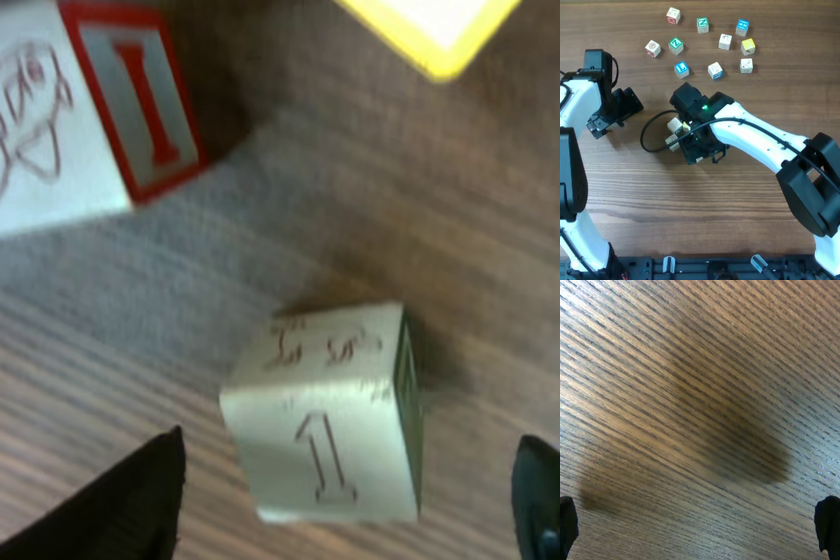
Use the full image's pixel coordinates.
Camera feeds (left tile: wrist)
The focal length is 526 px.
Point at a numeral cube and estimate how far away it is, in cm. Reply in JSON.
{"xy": [323, 415], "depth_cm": 8.4}
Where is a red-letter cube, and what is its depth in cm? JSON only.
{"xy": [39, 108], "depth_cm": 7.1}
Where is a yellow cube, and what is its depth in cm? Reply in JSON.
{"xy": [426, 13], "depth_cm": 5.9}
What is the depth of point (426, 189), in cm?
9.7
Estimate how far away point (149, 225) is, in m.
0.109
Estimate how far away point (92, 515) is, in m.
0.064
